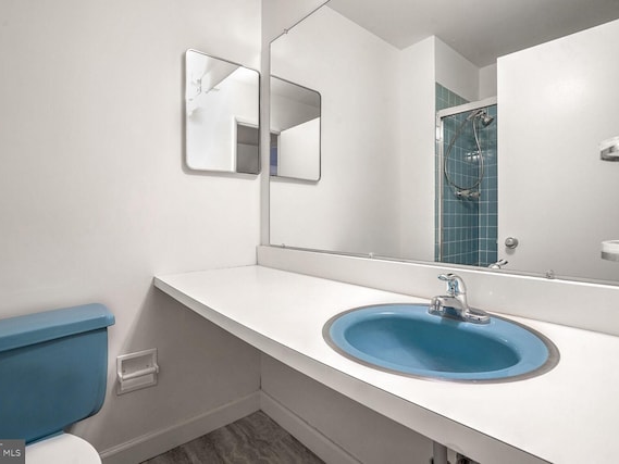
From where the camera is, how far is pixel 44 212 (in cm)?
113

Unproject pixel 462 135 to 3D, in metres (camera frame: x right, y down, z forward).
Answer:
(0.48, -0.31, 1.03)

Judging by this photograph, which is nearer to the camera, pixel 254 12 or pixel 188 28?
pixel 188 28

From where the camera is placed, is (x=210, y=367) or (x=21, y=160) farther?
(x=210, y=367)

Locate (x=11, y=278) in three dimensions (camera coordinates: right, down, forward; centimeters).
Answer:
(-104, 16, 108)

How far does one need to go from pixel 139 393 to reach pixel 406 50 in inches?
70.0

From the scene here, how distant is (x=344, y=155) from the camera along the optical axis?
142 centimetres

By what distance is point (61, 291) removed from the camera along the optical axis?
117 centimetres

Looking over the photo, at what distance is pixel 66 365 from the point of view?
40.7 inches

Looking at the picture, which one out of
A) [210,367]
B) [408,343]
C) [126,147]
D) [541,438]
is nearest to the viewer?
[541,438]

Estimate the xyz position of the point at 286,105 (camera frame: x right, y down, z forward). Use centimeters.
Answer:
(-12, -66, 167)

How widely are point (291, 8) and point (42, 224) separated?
150 centimetres

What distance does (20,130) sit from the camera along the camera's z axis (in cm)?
108

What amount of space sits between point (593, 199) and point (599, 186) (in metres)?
0.03

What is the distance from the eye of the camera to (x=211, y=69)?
1535 millimetres

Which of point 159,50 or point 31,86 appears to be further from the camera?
point 159,50

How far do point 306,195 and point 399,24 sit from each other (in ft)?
2.61

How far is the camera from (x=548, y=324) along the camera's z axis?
851 mm

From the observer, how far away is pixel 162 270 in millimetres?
1421

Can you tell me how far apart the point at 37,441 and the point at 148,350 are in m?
0.47

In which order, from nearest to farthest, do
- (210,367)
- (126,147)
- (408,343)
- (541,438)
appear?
(541,438) < (408,343) < (126,147) < (210,367)

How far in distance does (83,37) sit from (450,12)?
134cm

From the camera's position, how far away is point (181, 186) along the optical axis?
1470 millimetres
